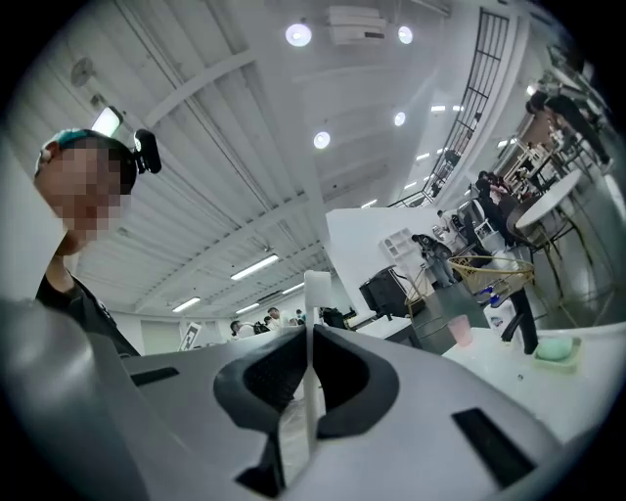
distance camera the spot at pixel (376, 255)
=> Around 3.57 meters.
Please compute the straight-line distance between the spot at pixel (311, 225) and the spot at pixel (424, 140).
=> Somewhere around 6.27 meters.
Now determine: the spot at pixel (335, 168) or the spot at pixel (222, 229), which is farther from the camera?
=> Probably the spot at pixel (335, 168).
How far into the scene is the spot at pixel (424, 140), counting from the camera?
=> Roughly 4.36 meters from the viewpoint.
How much distance separates the camera from the spot at pixel (355, 271)?
=> The camera is 3.39 meters from the spot at pixel (355, 271).
Tell me the distance from the viewpoint to the spot at pixel (311, 225).
=> About 3.15 meters.
